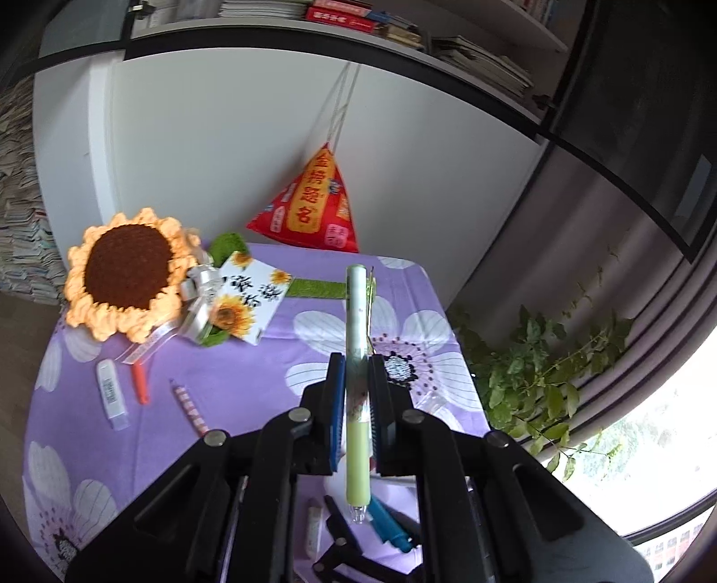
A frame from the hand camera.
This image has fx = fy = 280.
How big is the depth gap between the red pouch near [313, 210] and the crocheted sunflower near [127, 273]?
23 centimetres
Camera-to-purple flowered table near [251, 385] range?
25 centimetres
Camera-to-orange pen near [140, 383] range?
20 centimetres
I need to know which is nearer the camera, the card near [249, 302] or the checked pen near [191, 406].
the checked pen
